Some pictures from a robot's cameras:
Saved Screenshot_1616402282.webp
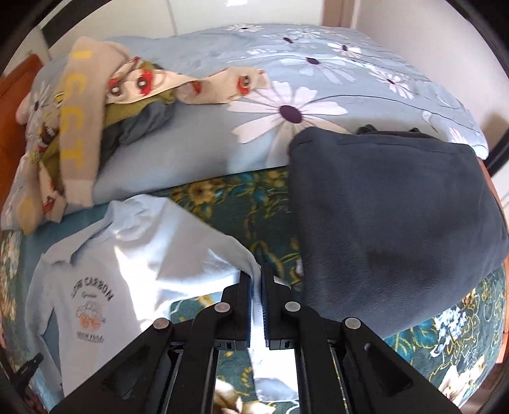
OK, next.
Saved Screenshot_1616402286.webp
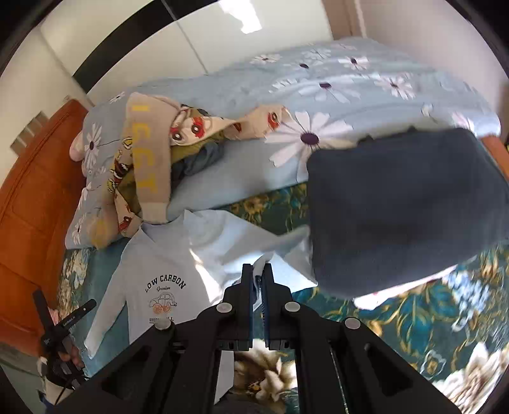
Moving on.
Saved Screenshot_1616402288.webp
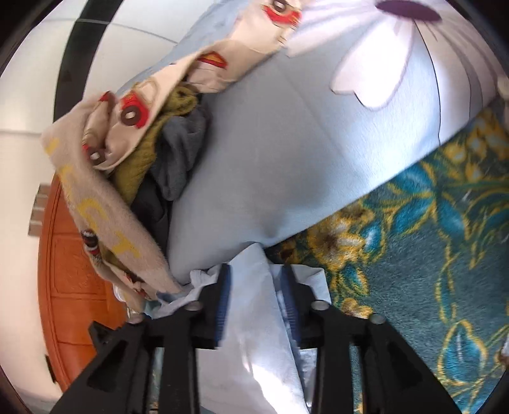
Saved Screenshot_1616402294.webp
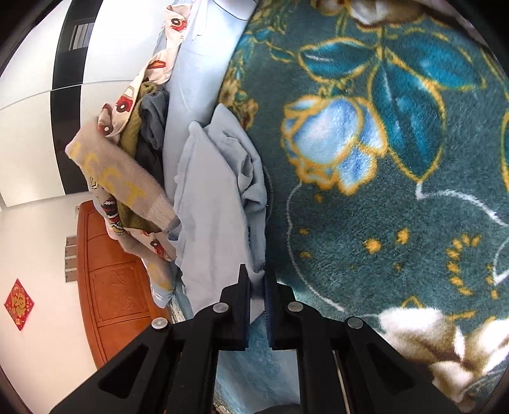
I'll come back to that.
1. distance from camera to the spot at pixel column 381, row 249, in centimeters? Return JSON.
{"estimate_cm": 9.2}
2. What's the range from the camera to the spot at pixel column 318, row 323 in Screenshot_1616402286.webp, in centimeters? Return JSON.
{"estimate_cm": 6.7}
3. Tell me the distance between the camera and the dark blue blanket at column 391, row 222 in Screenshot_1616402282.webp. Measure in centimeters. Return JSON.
{"estimate_cm": 14.5}
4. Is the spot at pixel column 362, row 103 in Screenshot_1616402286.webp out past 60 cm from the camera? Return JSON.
{"estimate": false}
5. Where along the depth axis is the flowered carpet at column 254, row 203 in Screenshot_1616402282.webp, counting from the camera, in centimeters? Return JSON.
{"estimate_cm": 27.4}
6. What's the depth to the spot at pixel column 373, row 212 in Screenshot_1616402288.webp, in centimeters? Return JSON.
{"estimate_cm": 11.4}
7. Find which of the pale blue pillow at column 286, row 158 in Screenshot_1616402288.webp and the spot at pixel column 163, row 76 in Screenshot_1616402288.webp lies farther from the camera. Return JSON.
{"estimate": "spot at pixel column 163, row 76 in Screenshot_1616402288.webp"}
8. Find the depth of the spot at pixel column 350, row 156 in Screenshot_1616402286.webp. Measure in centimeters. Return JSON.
{"estimate_cm": 26.7}
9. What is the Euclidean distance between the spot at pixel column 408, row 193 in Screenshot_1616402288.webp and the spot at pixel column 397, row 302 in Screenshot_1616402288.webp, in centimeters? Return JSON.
{"estimate_cm": 7.1}
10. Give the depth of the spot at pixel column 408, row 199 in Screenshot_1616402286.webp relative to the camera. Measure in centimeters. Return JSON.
{"estimate_cm": 20.3}
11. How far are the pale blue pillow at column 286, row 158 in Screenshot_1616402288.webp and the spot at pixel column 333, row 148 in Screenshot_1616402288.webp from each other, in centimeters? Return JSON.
{"estimate_cm": 3.1}
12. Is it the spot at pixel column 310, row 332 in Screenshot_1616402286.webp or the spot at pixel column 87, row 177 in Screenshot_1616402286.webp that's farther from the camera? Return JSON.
{"estimate": "spot at pixel column 87, row 177 in Screenshot_1616402286.webp"}
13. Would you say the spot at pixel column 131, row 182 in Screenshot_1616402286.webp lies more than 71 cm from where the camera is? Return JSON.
{"estimate": false}
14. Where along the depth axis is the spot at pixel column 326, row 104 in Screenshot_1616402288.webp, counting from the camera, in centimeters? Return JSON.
{"estimate_cm": 9.3}
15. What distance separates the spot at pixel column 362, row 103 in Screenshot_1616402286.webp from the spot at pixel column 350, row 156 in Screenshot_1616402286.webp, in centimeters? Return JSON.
{"estimate_cm": 25.8}
